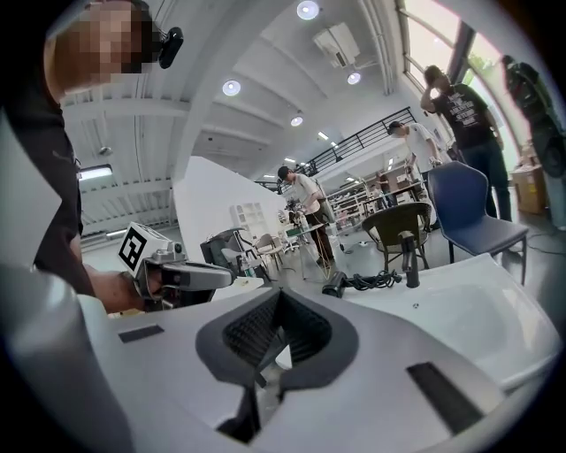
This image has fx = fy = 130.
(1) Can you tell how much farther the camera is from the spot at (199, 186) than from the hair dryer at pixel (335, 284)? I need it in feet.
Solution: Roughly 7.9 feet
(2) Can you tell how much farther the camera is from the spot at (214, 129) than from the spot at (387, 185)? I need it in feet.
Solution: Roughly 2.5 feet
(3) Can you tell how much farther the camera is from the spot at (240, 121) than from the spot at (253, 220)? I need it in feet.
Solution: Roughly 3.3 feet
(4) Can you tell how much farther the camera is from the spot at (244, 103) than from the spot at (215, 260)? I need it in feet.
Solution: Roughly 6.7 feet
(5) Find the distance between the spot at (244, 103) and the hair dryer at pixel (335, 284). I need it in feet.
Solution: Roughly 21.6 feet
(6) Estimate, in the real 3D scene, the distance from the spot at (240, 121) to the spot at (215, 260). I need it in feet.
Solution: Roughly 20.0 feet
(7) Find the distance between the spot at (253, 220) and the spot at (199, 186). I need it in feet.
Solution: Roughly 6.1 feet
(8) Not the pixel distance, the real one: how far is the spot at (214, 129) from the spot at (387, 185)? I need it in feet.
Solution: Roughly 24.3 feet
